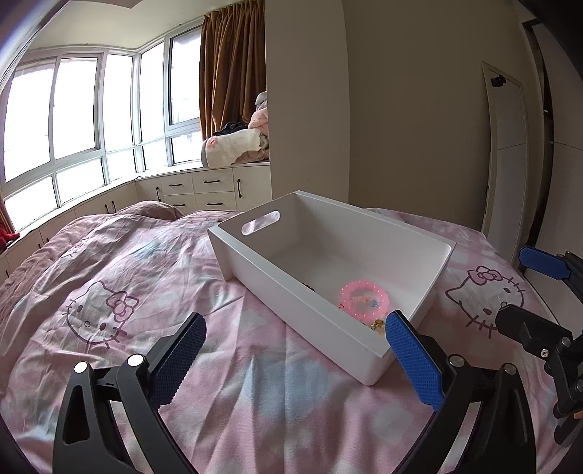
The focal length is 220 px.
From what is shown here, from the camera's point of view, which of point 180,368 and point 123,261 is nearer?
point 180,368

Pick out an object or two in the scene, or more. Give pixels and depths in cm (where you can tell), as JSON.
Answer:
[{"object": "white box", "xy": [276, 287]}, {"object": "pink cartoon-cat duvet", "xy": [109, 291], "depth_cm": 29.7}, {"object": "beige wall pillar", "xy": [306, 109], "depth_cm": 85.8}, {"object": "pink bead bracelet", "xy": [364, 299]}]

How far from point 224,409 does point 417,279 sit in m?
0.28

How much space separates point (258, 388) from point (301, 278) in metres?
0.19

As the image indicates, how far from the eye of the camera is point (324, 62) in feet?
2.38

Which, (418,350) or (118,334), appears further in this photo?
(118,334)

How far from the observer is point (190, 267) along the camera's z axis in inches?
15.17

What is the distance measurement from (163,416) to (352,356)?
202 millimetres

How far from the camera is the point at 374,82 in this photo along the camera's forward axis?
31.46 inches

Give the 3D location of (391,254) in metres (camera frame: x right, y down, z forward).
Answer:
(0.136, 0.004, 0.292)

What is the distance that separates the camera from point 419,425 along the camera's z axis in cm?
13.4

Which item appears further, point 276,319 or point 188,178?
point 188,178

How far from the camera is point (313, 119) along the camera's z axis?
0.88 meters

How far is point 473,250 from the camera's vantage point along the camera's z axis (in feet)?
1.19

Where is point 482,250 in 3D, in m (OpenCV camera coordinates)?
(0.417, -0.003, 0.364)

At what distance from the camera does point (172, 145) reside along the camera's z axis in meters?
2.03

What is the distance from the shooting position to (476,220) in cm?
99.2

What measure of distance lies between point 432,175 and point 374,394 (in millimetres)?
1155
